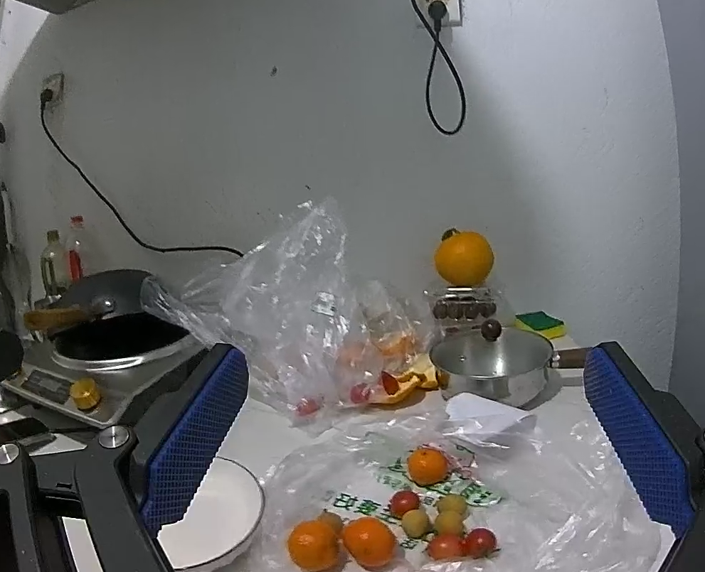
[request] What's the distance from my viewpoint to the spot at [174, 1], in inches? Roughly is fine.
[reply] It's about 31 in away.
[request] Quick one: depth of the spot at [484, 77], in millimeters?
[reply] 720 mm.
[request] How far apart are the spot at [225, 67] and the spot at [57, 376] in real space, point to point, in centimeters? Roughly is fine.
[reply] I'd say 67 cm.
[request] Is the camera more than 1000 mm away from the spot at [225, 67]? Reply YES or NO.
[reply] NO
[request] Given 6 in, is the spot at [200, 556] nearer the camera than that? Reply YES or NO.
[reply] NO
